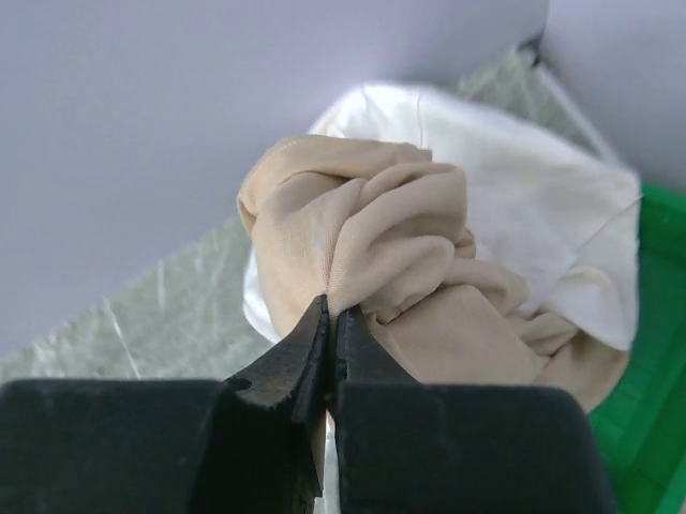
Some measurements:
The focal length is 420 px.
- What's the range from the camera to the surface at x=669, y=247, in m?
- Approximately 0.353 m.
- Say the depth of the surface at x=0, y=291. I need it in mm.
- 442 mm.
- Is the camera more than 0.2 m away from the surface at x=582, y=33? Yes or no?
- Yes.
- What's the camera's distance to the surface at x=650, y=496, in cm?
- Looks like 29.5 cm.
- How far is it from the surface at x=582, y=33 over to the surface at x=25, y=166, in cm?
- My estimate is 49.6 cm.
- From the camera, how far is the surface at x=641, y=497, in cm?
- The depth is 30.4 cm.
